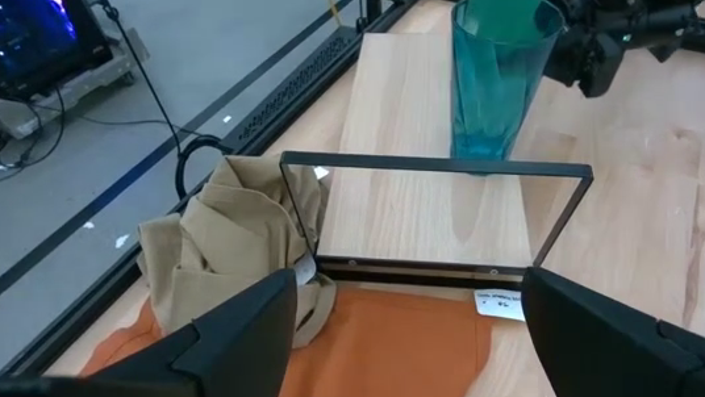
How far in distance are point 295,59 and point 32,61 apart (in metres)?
1.198

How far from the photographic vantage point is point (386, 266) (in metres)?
0.391

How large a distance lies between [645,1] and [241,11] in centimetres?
277.6

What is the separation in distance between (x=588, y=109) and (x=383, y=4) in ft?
1.379

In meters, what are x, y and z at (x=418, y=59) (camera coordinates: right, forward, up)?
(0.093, 0.593, 0.192)

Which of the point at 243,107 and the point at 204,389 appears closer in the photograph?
the point at 204,389

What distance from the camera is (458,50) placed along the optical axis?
0.354 meters

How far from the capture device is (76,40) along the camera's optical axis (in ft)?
6.853

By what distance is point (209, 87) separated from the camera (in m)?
2.269

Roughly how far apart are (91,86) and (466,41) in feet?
7.443

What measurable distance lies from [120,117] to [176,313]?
2.056m

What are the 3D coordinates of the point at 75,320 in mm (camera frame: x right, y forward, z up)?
(-261, 407, -115)

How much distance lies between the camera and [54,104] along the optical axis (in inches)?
79.34

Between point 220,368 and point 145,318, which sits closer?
point 220,368

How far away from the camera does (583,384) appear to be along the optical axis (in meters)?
0.078

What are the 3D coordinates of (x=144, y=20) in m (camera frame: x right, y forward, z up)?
(-1.322, 2.799, 1.132)

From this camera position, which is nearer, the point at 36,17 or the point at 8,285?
the point at 8,285

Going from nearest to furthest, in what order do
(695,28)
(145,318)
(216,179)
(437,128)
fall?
(216,179) → (145,318) → (437,128) → (695,28)

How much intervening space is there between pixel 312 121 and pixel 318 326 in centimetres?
31.0

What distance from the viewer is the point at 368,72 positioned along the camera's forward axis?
1.908 ft

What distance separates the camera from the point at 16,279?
152.3cm

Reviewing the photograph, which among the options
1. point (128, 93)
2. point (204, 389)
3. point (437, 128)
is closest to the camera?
point (204, 389)

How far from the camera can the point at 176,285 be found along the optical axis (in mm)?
352
